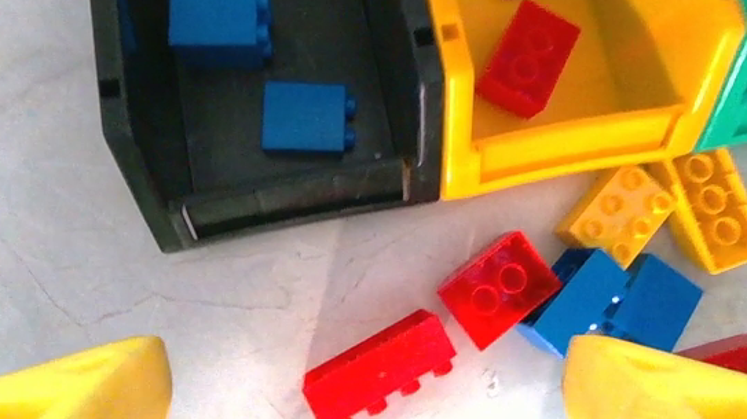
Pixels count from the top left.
L/R of the black bin at x=138, y=175 w.r.t. gripper: left
axial distance tip to the black bin at x=138, y=175: 10.7cm
